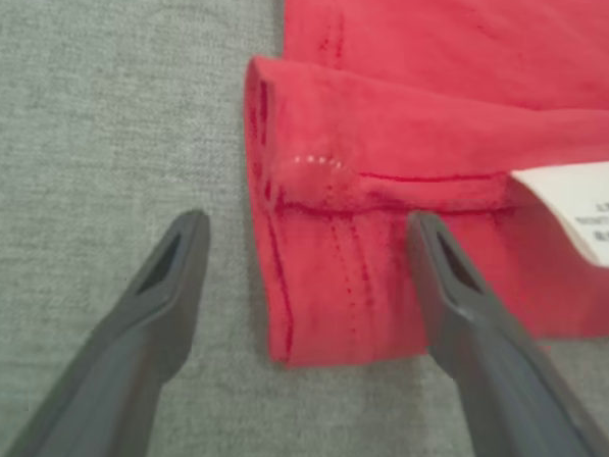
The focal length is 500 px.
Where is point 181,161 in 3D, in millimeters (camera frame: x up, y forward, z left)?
(16, 115, 29)

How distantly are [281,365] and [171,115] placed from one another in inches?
2.57

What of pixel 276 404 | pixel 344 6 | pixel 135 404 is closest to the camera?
pixel 135 404

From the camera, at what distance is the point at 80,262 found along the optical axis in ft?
0.329

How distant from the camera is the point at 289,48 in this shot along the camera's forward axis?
0.131 m

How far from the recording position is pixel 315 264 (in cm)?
10.4

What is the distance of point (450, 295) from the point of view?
83mm

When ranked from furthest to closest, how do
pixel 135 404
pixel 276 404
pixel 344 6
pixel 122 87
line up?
pixel 344 6
pixel 122 87
pixel 276 404
pixel 135 404

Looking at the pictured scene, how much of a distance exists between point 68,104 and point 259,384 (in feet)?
0.258

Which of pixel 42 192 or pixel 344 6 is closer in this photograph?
pixel 42 192

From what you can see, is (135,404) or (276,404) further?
(276,404)

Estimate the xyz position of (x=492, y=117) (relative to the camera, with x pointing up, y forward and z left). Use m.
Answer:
(0.027, 0.121, -0.046)

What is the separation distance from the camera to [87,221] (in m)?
0.104

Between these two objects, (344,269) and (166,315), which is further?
(344,269)

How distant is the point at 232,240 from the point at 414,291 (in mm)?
42

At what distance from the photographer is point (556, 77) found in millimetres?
156

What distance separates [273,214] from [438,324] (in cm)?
4.1

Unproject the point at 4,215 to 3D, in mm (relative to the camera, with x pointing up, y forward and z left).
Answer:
(3, 100, 62)

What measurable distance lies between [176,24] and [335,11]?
1.79 inches

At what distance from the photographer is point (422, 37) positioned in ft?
0.497

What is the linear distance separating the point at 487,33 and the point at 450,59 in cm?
2.2

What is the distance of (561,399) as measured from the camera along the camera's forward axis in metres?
0.067

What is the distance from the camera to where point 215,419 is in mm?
95
